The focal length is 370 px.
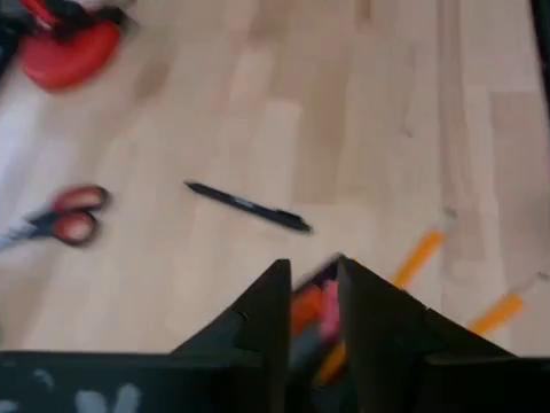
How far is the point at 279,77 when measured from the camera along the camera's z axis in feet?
1.467

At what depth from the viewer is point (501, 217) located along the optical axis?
0.322 m

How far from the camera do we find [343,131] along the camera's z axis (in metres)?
0.394

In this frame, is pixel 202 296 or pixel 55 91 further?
pixel 55 91

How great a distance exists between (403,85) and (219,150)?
0.703 ft

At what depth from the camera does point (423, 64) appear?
16.25 inches

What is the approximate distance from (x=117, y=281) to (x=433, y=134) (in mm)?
347

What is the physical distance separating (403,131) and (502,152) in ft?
0.299

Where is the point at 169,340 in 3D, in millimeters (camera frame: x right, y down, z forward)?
(-95, 120, 329)

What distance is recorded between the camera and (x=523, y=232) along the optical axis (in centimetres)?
31.3

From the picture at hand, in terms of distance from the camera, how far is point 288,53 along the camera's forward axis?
18.24 inches

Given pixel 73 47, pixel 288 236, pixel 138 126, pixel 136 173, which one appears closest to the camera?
pixel 288 236

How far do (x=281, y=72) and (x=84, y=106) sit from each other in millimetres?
270

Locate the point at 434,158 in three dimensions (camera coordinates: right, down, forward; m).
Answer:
(0.154, -0.046, 0.359)

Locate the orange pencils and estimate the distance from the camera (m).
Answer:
[411, 258], 0.321 m

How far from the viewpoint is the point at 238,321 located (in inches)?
2.60

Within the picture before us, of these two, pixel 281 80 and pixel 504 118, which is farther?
pixel 281 80

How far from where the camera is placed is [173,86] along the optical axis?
478 mm
